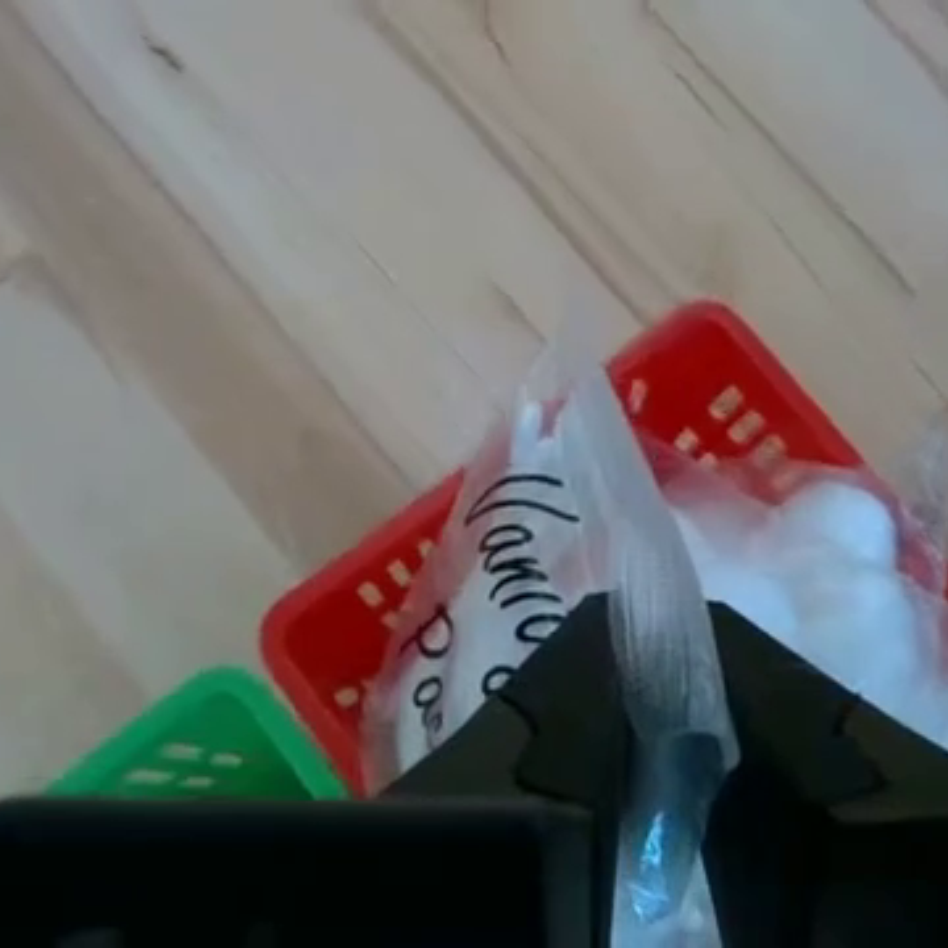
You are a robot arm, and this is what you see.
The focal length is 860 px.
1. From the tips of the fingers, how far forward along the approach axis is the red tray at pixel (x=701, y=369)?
~7.8 cm.
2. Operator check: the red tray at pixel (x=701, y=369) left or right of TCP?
Right.
